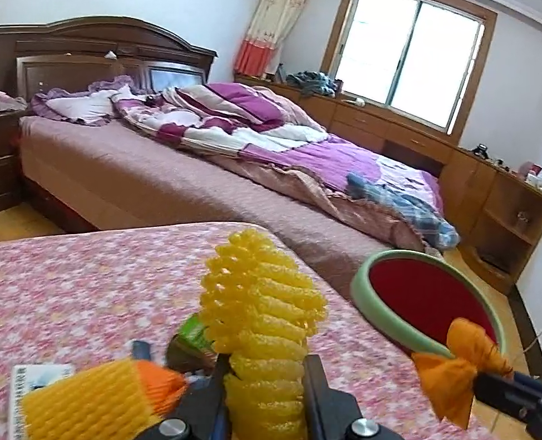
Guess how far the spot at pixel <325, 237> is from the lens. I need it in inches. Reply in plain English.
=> The range from the camera to the spot at pixel <325, 237> is 33.5 inches.
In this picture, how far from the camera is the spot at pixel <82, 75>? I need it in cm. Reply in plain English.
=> The spot at pixel <82, 75> sits 175.5 centimetres from the camera.
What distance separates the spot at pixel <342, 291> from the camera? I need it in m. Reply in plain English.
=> The depth of the spot at pixel <342, 291> is 0.807 metres.
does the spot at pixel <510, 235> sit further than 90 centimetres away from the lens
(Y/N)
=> Y
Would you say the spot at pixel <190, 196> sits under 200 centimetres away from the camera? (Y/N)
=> Y
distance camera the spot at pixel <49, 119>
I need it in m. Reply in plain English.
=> The z-distance from the camera to the spot at pixel <49, 119> is 1.434 metres.
